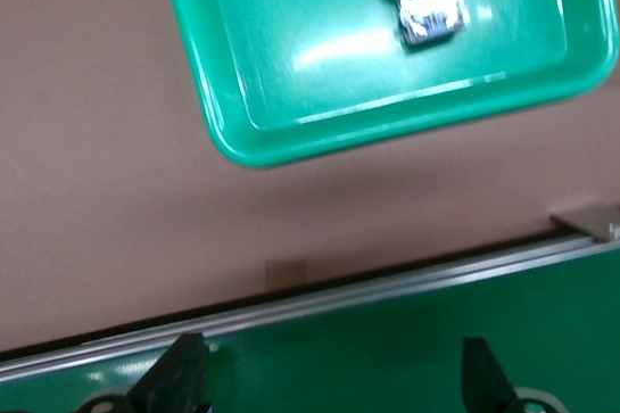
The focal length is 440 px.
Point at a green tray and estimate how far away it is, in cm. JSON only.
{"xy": [229, 84], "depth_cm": 27.5}
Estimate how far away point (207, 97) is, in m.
0.263
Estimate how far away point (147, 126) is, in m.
0.290
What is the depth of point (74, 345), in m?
0.316
